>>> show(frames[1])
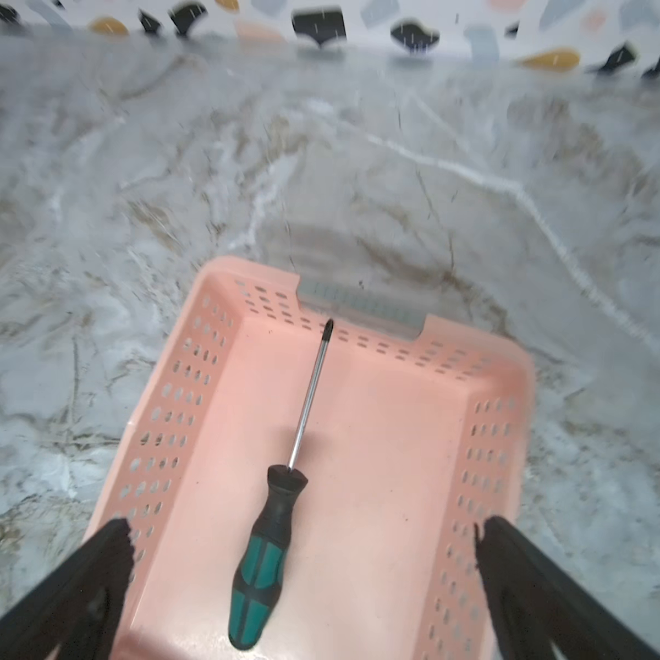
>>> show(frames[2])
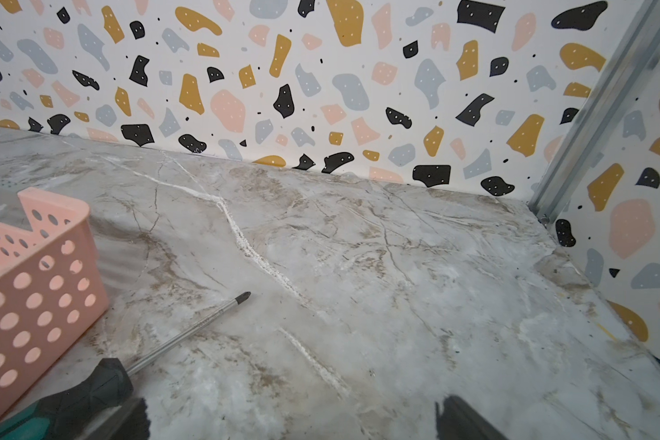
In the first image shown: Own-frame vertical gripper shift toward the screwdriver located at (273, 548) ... down
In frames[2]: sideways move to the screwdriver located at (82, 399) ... 12.2 centimetres to the left
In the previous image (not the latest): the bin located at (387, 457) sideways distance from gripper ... 6.2 centimetres to the right
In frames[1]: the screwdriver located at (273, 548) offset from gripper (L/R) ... 1.9 centimetres to the left
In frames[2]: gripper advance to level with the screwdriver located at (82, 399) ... 5.6 centimetres
